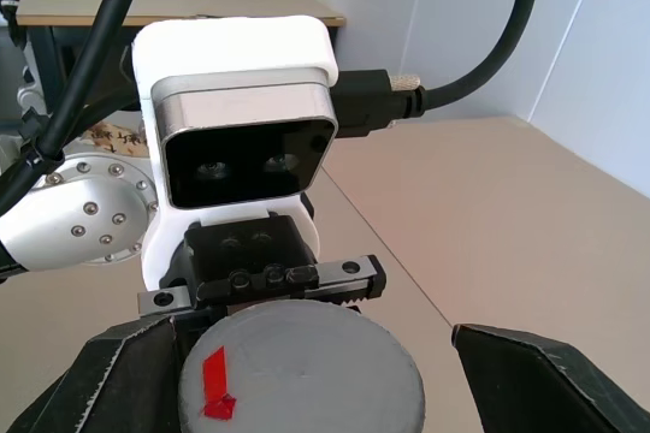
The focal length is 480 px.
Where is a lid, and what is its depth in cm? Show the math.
Pixel: (302, 403)
Opposite edges: (179, 409), (423, 409)
Size in the image = 423 - 179 = 244 px
Actual size ≈ 4.4 cm
Distance from the camera = focal length · actual size / size in the image = 480 · 4.4 / 244 = 8.7 cm
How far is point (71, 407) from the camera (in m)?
0.063
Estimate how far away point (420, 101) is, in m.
0.134
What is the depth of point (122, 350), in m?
0.073
